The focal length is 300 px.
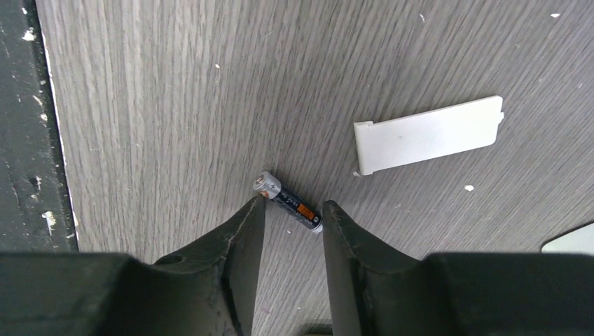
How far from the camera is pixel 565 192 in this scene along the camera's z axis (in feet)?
0.538

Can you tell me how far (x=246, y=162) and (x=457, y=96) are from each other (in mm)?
95

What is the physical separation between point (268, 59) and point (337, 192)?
2.86 inches

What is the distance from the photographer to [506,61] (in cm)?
11.9

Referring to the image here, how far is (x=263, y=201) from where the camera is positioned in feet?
0.459

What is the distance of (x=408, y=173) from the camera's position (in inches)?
5.81

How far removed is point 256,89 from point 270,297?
0.142 metres

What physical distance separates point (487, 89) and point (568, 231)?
126 mm

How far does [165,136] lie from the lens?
0.126 m

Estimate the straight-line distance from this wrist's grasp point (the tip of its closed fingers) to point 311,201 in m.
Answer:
0.010

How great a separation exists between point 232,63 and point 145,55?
0.100ft

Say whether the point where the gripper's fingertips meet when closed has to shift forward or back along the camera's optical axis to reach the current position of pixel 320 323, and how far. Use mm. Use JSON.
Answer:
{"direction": "forward", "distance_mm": 73}

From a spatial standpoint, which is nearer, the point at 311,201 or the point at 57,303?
the point at 57,303

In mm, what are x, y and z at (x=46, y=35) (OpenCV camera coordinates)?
(-85, -45, 101)

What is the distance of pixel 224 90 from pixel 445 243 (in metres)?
0.153

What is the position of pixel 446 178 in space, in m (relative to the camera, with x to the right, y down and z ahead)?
(0.074, 0.005, 0.152)

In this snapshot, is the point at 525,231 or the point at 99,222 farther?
the point at 525,231

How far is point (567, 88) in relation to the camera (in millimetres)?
128

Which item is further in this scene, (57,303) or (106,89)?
(106,89)

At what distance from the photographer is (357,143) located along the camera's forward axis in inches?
5.26

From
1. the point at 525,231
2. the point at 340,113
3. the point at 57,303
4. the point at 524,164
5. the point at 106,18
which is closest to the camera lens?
the point at 57,303

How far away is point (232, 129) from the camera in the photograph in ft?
0.417

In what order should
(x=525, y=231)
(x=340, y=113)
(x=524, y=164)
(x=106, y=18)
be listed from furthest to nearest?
(x=525, y=231), (x=524, y=164), (x=340, y=113), (x=106, y=18)

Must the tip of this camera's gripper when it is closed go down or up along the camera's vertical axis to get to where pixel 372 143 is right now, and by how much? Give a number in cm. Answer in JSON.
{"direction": "up", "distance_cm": 2.8}

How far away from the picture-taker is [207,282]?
0.053m

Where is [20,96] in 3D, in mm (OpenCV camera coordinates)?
(-104, -27, 112)

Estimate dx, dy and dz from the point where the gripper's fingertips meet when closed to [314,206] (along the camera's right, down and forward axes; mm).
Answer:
(11, 2, 6)
